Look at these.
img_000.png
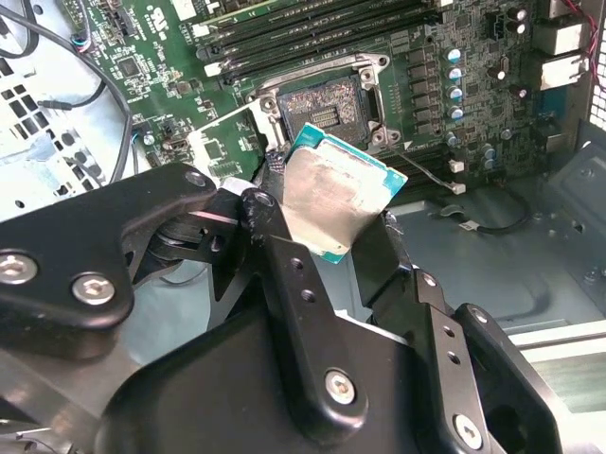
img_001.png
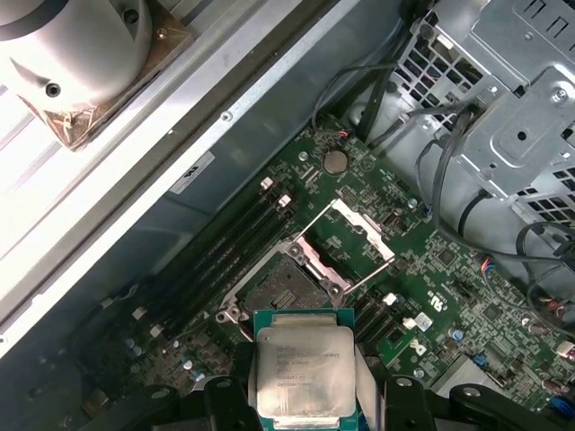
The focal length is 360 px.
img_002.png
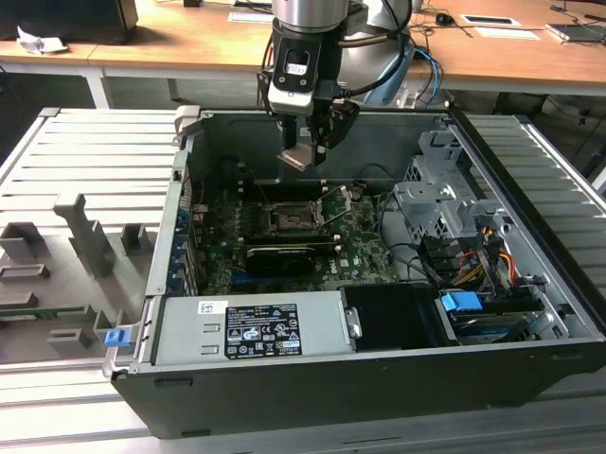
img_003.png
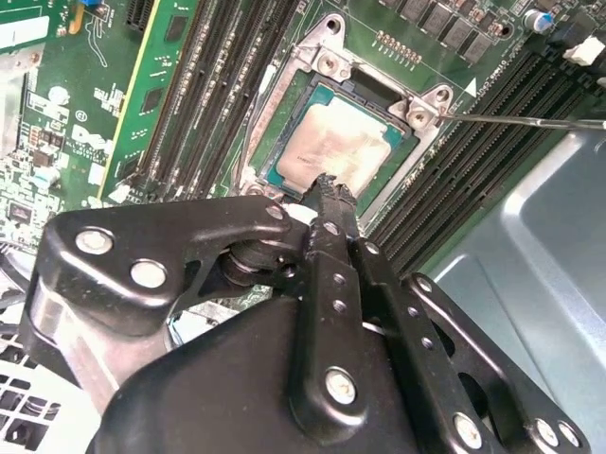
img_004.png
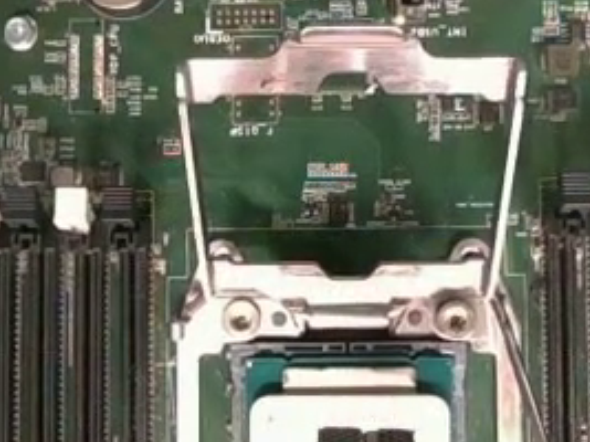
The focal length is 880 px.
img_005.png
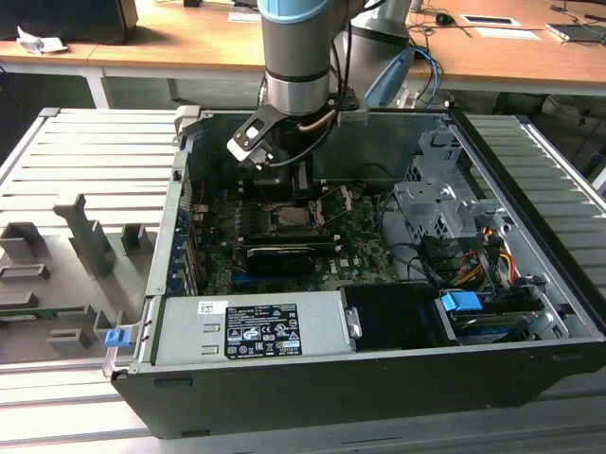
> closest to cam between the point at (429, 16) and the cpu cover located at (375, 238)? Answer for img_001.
the point at (429, 16)
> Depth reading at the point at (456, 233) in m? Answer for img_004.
roughly 0.197 m
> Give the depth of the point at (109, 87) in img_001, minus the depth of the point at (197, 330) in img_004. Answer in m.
0.118 m
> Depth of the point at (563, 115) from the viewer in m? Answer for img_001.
roughly 0.222 m
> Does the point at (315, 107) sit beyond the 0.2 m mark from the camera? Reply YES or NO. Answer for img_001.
YES
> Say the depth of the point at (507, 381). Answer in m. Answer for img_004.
roughly 0.196 m
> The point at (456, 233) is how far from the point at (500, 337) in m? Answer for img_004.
roughly 0.025 m
